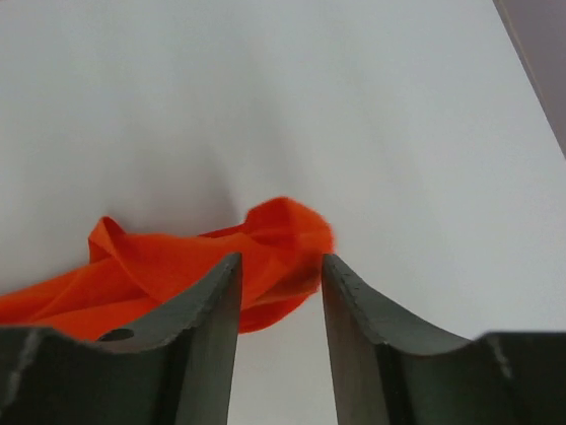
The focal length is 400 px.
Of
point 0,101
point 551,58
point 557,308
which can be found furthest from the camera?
point 551,58

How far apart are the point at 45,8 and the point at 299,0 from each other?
206mm

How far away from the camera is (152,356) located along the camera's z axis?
52 millimetres

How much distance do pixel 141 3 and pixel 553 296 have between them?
427mm

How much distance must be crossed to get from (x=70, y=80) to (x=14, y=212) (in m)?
0.11

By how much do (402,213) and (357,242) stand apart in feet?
0.15

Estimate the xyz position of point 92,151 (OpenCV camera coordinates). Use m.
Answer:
(-0.143, -0.046, 0.298)

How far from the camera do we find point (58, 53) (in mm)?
307

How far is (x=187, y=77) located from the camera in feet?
1.04

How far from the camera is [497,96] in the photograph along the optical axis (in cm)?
36.2

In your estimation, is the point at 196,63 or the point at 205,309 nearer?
the point at 205,309

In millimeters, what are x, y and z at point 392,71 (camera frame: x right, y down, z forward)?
(96, -124, 348)

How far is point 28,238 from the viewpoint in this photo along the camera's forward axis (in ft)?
0.93

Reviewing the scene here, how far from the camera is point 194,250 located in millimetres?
273

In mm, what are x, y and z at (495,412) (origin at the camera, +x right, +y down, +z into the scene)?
(18, 17, 34)

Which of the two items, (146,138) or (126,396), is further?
(146,138)

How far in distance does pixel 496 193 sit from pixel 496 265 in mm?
63

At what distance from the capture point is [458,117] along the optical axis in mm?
352

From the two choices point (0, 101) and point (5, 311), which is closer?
point (5, 311)

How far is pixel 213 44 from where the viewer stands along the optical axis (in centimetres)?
32.6

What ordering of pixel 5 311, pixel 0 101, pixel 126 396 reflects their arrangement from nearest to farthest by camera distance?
1. pixel 126 396
2. pixel 5 311
3. pixel 0 101

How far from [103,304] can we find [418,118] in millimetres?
291

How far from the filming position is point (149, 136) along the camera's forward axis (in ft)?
1.00
